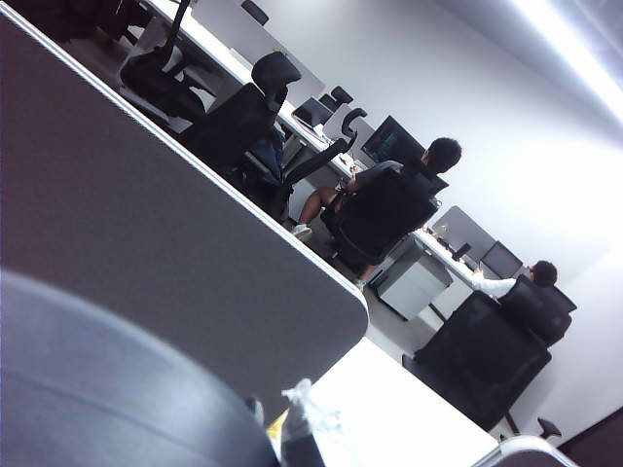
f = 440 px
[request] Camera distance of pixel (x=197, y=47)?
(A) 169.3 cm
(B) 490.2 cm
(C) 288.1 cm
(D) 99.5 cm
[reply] C
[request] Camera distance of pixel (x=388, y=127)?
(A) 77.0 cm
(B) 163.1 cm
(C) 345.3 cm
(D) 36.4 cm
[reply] C
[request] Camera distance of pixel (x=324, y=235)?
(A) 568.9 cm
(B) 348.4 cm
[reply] B
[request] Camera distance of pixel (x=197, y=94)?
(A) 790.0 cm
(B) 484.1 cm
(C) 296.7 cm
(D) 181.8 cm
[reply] C
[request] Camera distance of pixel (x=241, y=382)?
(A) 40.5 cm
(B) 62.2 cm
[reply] A
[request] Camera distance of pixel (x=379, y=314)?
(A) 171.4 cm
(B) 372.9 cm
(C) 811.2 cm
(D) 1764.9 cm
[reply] B
